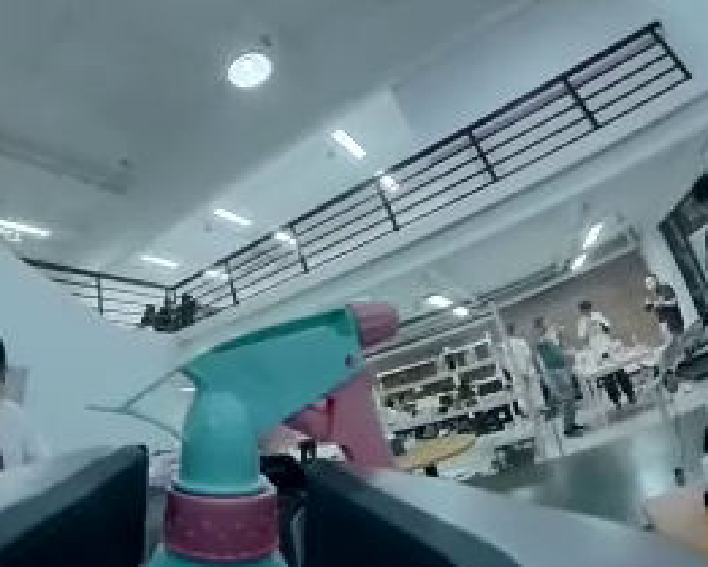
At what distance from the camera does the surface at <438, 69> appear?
4854 mm or so.
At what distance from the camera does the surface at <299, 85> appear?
4717 mm or so.
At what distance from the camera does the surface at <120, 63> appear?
3481 mm or so.
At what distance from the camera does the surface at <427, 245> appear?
4481 mm or so.
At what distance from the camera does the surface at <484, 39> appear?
4561 mm or so.
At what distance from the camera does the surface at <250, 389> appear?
120 mm or so.
